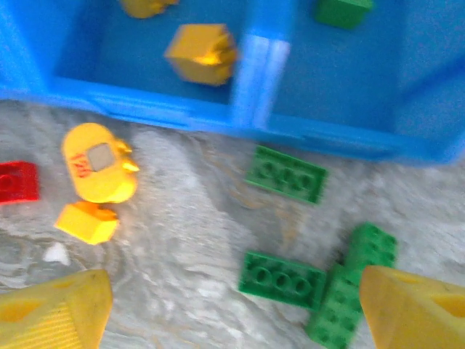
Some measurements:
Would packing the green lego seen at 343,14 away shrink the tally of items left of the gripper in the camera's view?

No.

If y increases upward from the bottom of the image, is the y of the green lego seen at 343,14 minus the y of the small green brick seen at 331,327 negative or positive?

Positive.

